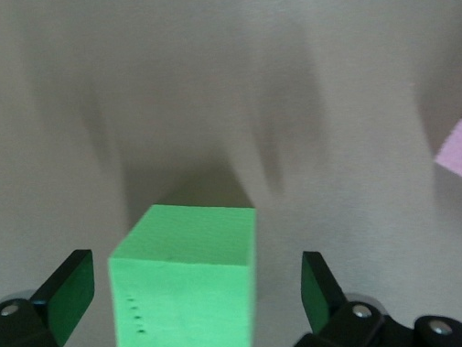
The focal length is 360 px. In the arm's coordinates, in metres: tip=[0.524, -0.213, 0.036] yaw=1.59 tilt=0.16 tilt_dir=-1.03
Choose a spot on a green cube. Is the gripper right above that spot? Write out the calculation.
Green cube: pixel (184, 289)
Where the gripper would land: (197, 271)
Error right in the picture ~ -0.002 m
Error up in the picture ~ 0.001 m
Picture right, in the arm's axes = (cos(yaw), sin(yaw)) = (cos(1.59), sin(1.59)) = (-0.019, 1.000)
Picture up, in the arm's axes = (-sin(yaw), cos(yaw)) = (-1.000, -0.019)
Move = error right * picture right + error up * picture up = -0.002 * (-0.019, 1.000) + 0.001 * (-1.000, -0.019) = (-0.001, -0.002) m
Goal = tip + move = (0.524, -0.213) + (-0.001, -0.002) = (0.523, -0.215) m
Length of the move = sqrt((-0.001)**2 + (-0.002)**2) = 0.002 m
Lined up (within 0.02 m)? 0.002 < 0.02, so yes
